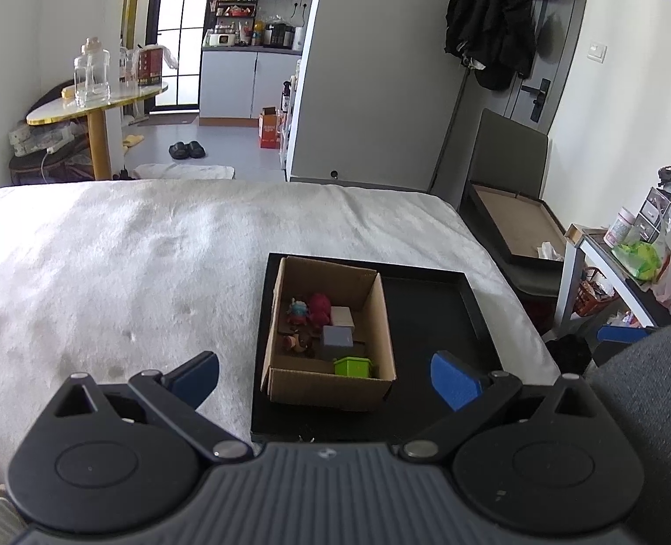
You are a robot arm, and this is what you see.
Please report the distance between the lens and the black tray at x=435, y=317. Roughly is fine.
59 centimetres
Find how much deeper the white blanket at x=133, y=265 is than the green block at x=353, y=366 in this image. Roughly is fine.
13 centimetres
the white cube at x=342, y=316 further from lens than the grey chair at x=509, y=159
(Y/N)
N
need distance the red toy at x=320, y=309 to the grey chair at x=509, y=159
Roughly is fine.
97 centimetres
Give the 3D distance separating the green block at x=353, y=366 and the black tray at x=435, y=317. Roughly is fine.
25 centimetres
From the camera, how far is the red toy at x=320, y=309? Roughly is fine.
50 centimetres
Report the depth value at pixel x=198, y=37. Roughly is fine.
232 centimetres
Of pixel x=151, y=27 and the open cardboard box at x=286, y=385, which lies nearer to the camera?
the open cardboard box at x=286, y=385
